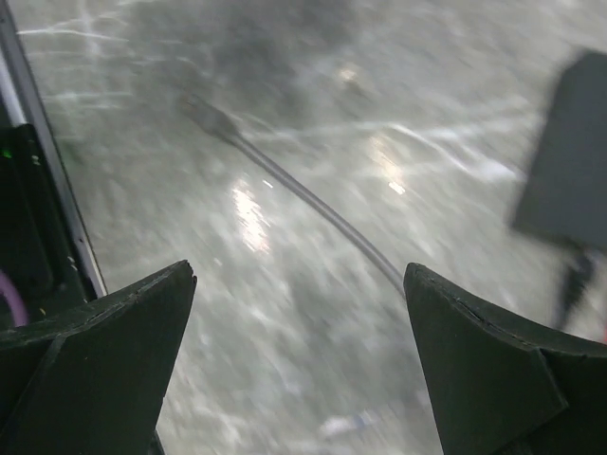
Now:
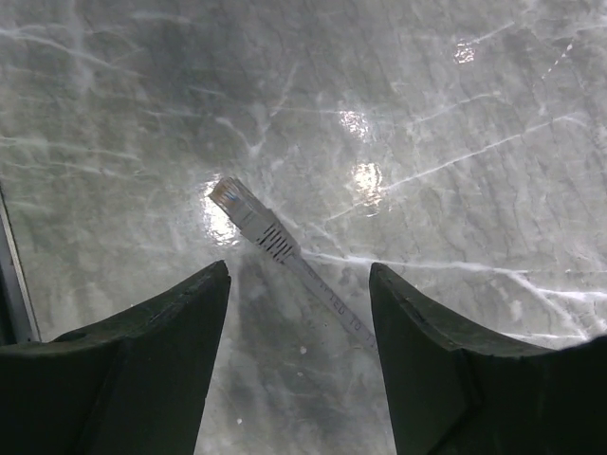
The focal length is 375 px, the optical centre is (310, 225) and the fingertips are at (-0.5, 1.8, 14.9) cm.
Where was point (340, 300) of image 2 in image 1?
[275, 164]
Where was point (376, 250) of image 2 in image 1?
[295, 125]
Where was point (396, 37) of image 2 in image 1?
out of view
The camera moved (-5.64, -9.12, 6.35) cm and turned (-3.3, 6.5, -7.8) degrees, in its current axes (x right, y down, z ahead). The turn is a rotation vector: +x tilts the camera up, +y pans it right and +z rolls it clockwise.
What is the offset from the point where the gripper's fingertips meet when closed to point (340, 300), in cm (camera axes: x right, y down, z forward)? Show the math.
Same point in image 1: (275, 164)
Lens distortion: small
Without the rotation = (275, 164) rotated by (3.3, -6.5, 7.8) degrees = (241, 133)
Disparity in y = 133 - 300 = -167 px
Pixels from centre = 133 - 225 = -92 px
Depth = (focal length × move down - pixels from centre × move ahead) / disparity = (375 × (-9.12) - (-92) × 6.35) / (-167) = (-3420 - (-584.2)) / (-167) = -2835.8 / (-167) = 17.0 cm
Right of the camera = (x - centre x) × depth / focal length = (340 - 310) × 17.0 / 375 = 1.4 cm
Down from the camera = (y - centre y) × depth / focal length = (300 - 225) × 17.0 / 375 = 3.4 cm
From the fingertips = (right, down, depth) - fingertips = (1.4, 3.4, 17.0) - (-0.5, 1.8, 14.9) = (1.9, 1.6, 2.1) cm
Would closing now pinch that exact spot? no
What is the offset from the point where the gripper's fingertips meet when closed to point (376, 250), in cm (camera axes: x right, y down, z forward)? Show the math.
Same point in image 1: (295, 125)
Lens distortion: small
Without the rotation = (295, 125) rotated by (3.3, -6.5, 7.8) degrees = (267, 96)
Disparity in y = 96 - 250 = -154 px
Pixels from centre = 96 - 225 = -129 px
Depth = (focal length × move down - pixels from centre × move ahead) / disparity = (375 × (-9.12) - (-129) × 6.35) / (-154) = (-3420 - (-819.15)) / (-154) = -2600.85 / (-154) = 16.9 cm
Right of the camera = (x - centre x) × depth / focal length = (376 - 310) × 16.9 / 375 = 3.0 cm
Down from the camera = (y - centre y) × depth / focal length = (250 - 225) × 16.9 / 375 = 1.1 cm
From the fingertips = (right, down, depth) - fingertips = (3.0, 1.1, 16.9) - (-0.5, 1.8, 14.9) = (3.5, -0.7, 2.0) cm
Would closing now pinch that exact spot? no
